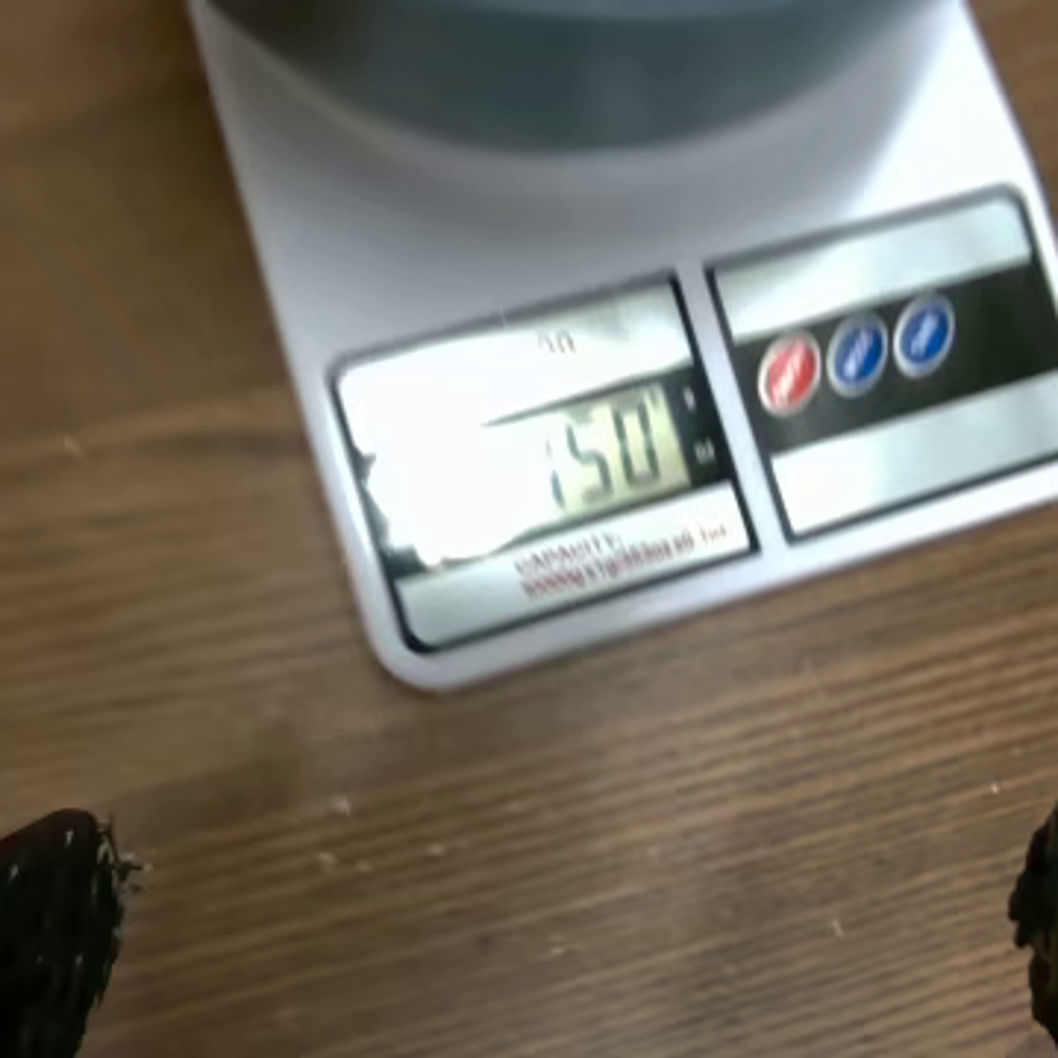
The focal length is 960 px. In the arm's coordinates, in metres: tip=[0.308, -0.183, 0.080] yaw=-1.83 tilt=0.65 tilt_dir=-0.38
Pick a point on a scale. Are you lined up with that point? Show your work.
Scale: pixel (642, 386)
Going straight down, the gripper lands at: (536, 796)
Error right in the image ~ 0.018 m
Error up in the image ~ 0.077 m
Image right, in the arm's axes = (cos(yaw), sin(yaw)) = (cos(-1.83), sin(-1.83)) = (-0.256, -0.967)
Image up, in the arm's axes = (-sin(yaw), cos(yaw)) = (0.967, -0.256)
Move = error right * image right + error up * image up = 0.018 * (-0.256, -0.967) + 0.077 * (0.967, -0.256) = (0.070, -0.037) m
Target = tip + move = (0.308, -0.183) + (0.070, -0.037) = (0.378, -0.220) m
Length of the move = sqrt(0.070**2 + (-0.037)**2) = 0.079 m
Lined up (within 0.02 m)? 0.079 >= 0.02, so no
